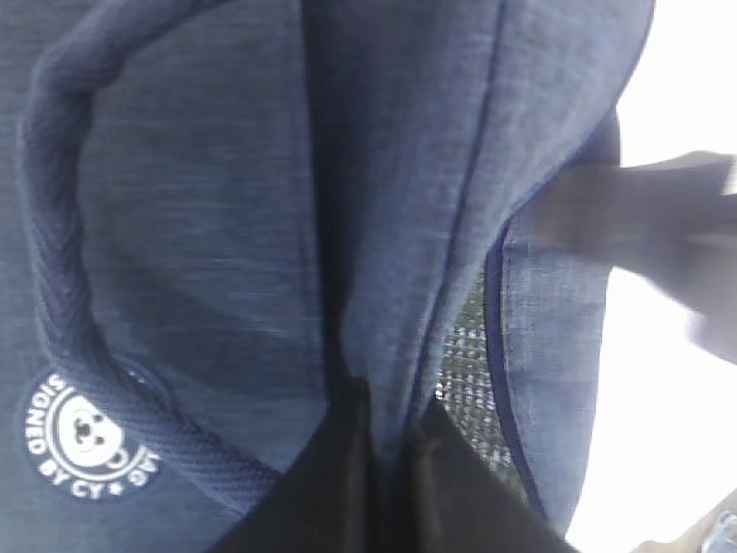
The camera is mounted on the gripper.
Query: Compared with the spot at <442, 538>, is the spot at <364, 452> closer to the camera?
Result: no
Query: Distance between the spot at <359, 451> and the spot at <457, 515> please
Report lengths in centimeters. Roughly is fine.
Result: 2 cm
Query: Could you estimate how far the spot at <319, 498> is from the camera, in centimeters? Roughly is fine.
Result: 8 cm
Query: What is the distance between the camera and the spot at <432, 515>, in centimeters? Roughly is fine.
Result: 7 cm
